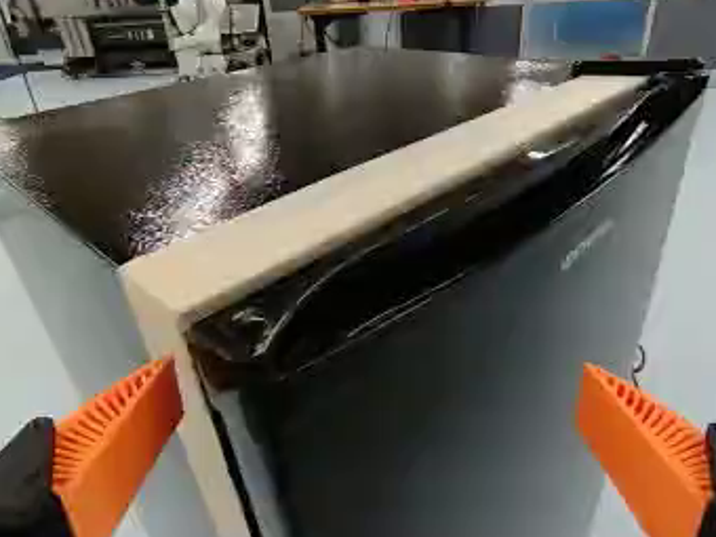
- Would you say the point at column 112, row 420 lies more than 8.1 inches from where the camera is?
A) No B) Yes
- A
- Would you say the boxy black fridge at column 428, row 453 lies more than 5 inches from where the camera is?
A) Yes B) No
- A
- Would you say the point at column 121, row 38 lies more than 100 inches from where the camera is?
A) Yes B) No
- A
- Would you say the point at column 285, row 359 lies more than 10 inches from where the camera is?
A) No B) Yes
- A
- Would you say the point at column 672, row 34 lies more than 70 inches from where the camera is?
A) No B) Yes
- B
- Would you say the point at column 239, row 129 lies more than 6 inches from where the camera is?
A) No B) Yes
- B
